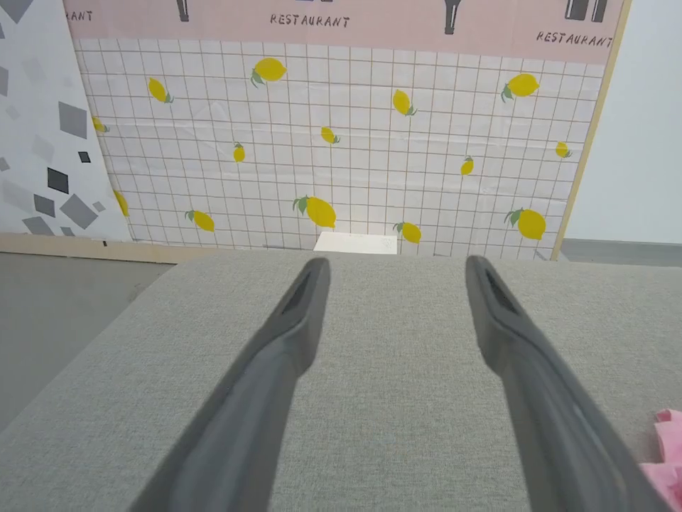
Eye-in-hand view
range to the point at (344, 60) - 29.0 inches
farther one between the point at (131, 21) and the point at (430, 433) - the point at (131, 21)
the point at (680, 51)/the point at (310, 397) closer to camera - the point at (310, 397)
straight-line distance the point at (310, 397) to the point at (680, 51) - 46.0 inches
